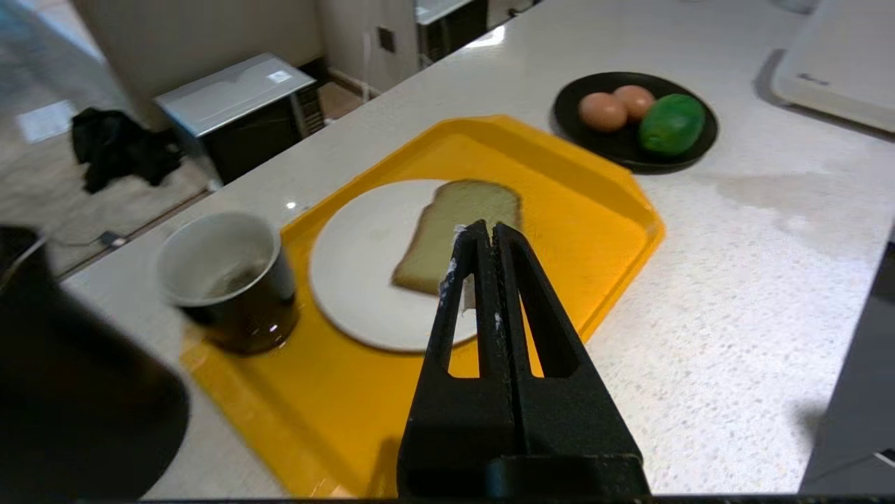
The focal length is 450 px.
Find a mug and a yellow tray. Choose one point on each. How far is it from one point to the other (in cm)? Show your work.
Mug: at (222, 267), depth: about 38.4 cm
Yellow tray: at (312, 397), depth: about 36.4 cm
Gap across the image: about 13.4 cm
Depth gap = 38.4 - 36.4 = 2.0 cm
Distance = sqrt(gap across the image^2 + depth gap^2) = sqrt(13.4^2 + 2.0^2) = 13.5 cm
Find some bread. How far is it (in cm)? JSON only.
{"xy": [470, 200], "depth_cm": 46.2}
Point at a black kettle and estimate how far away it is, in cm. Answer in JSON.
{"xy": [94, 404], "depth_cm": 26.8}
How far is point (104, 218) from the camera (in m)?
1.685
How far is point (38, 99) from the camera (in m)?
2.107
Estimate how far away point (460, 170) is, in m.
0.543
